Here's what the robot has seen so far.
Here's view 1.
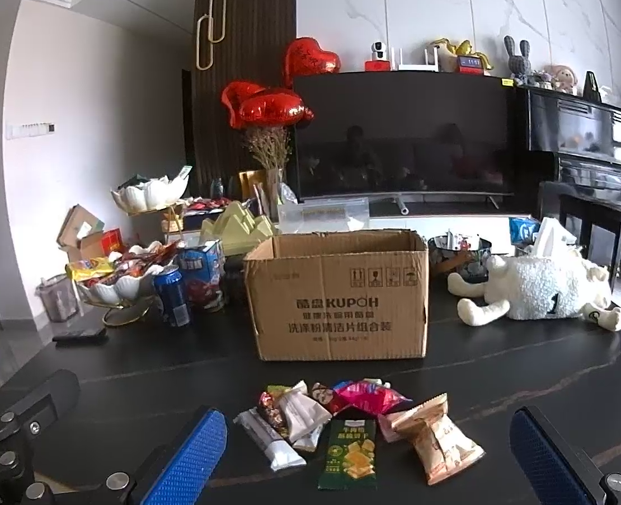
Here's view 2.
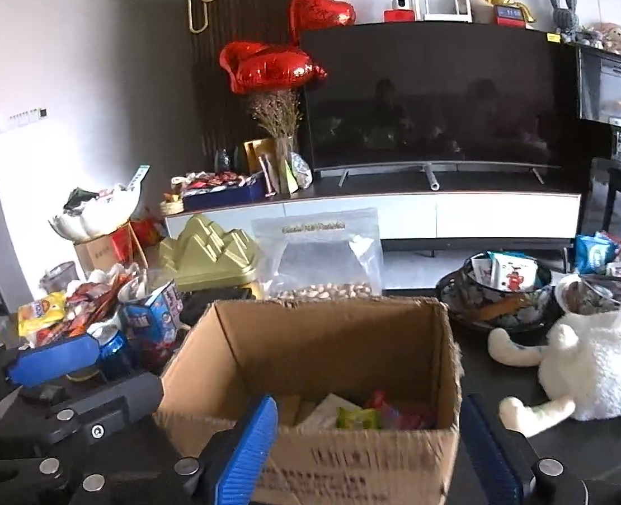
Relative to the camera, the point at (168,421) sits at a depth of 23 cm.
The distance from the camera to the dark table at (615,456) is 21 cm.
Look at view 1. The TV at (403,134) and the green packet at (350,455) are 177 cm apart.
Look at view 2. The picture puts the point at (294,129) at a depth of 159 cm.
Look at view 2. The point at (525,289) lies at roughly 44 cm from the camera.
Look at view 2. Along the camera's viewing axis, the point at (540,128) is 133 cm out.
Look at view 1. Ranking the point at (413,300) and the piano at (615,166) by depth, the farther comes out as the piano at (615,166).
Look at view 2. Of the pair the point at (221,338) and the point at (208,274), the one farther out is the point at (208,274).
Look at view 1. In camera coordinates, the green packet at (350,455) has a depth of 28 cm.
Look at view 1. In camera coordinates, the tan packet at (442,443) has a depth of 26 cm.
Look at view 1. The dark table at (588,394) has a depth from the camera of 29 cm.
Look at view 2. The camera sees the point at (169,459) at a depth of 34 cm.
